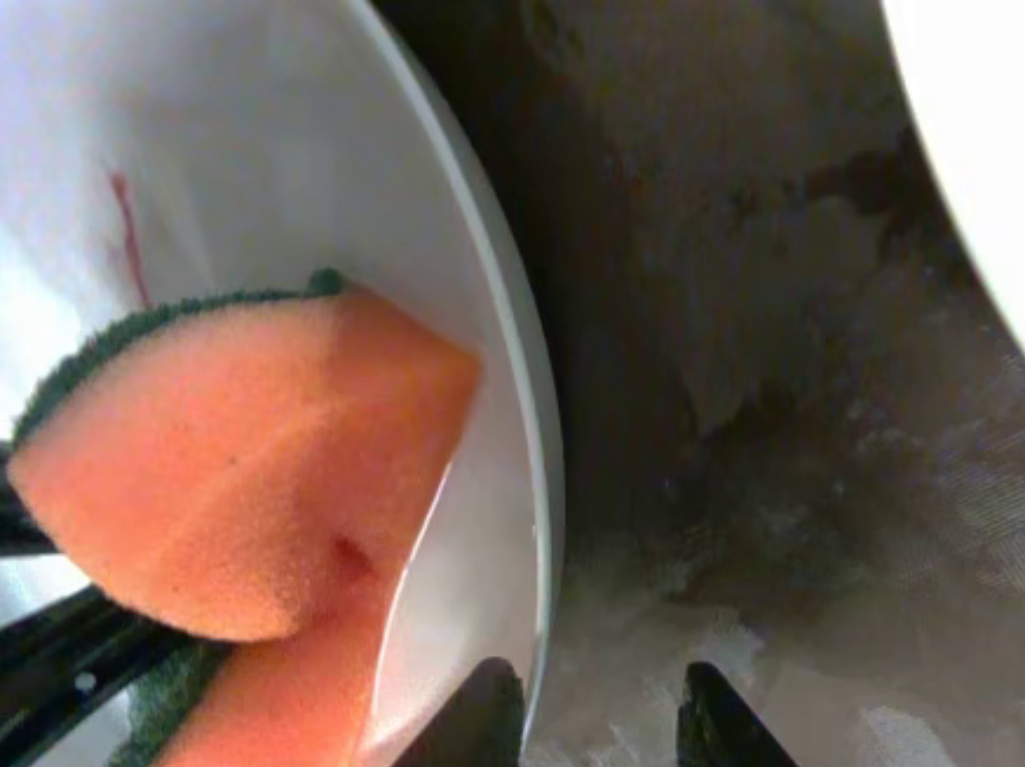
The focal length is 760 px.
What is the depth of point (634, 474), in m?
0.111
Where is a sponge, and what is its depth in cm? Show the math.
Location: (238, 435)
Opposite edges: (73, 358), (416, 537)
Apparent size = sqrt((416 - 73)^2 + (537 - 358)^2) = 387 px
Actual size: about 5.4 cm
Depth = focal length * actual size / apparent size = 760 * 5.4 / 387 = 10.6 cm
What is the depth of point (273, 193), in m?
0.119
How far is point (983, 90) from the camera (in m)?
0.066
